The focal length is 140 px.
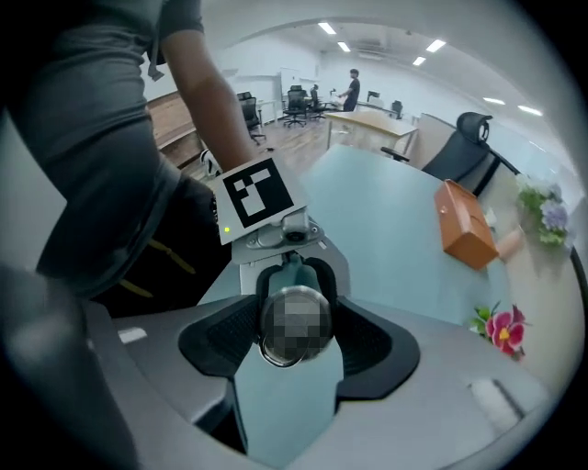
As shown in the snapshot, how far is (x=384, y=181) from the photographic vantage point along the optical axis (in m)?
0.404

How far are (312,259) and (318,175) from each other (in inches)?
13.42

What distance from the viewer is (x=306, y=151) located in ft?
8.016

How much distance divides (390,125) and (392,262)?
5.422 feet

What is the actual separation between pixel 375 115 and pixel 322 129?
2.266 m

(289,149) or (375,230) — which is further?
(289,149)

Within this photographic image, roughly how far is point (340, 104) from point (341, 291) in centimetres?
578.6

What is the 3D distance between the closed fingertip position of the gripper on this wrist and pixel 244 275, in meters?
0.060

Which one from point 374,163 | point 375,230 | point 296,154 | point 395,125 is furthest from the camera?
point 296,154

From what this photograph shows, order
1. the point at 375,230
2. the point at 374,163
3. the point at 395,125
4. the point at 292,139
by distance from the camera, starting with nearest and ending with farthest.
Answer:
the point at 375,230 → the point at 374,163 → the point at 395,125 → the point at 292,139

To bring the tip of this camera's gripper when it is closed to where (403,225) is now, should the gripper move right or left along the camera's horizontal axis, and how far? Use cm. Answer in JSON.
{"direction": "right", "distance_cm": 27.8}

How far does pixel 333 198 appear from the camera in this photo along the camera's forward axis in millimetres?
352

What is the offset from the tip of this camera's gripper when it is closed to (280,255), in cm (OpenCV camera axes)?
(-0.9, -2.5, 4.2)

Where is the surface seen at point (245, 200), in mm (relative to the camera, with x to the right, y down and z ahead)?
(-48, -29, 129)

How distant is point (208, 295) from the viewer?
203 mm

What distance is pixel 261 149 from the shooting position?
2.604 metres

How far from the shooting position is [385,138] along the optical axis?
0.968 meters

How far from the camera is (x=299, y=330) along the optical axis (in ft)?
0.260

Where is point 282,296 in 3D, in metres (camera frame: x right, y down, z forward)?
(-0.009, 0.048, 0.092)

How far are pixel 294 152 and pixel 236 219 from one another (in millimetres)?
2697

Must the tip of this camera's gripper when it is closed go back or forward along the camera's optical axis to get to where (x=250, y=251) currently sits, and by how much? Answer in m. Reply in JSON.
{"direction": "forward", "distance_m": 0.042}

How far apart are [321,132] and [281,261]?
403.6 cm

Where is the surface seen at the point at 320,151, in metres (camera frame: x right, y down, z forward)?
(0.481, -1.518, 2.431)

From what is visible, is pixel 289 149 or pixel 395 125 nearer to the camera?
pixel 395 125

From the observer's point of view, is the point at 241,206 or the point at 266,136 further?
the point at 266,136

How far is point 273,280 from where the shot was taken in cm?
22.0

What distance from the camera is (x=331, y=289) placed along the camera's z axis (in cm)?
14.2
